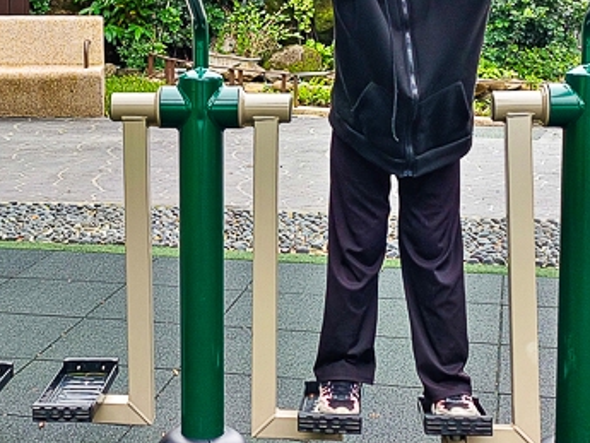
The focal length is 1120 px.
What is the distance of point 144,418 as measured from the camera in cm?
254

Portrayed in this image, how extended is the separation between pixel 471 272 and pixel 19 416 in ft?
7.21

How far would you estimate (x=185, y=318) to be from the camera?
2527mm

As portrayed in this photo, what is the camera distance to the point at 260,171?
2.45m

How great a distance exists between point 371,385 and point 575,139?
3.72 feet

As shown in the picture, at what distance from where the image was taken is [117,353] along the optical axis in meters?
3.58

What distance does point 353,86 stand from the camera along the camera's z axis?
2474 millimetres

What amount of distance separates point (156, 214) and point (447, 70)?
3.55 m

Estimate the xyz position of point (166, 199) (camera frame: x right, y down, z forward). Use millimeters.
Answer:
(-741, -129, 6401)

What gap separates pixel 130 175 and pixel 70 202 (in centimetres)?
369

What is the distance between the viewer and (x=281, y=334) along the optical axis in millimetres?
3778

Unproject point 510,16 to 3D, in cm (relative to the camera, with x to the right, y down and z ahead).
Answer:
(236, -226, 1234)

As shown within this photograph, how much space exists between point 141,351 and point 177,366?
2.95ft

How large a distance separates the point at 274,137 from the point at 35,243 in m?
2.87

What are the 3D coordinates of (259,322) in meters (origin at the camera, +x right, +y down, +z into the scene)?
(-0.08, 0.22, 2.49)

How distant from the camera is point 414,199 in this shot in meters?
2.50

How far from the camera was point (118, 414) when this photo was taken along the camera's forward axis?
2.54 m

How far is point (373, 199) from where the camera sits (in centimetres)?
254
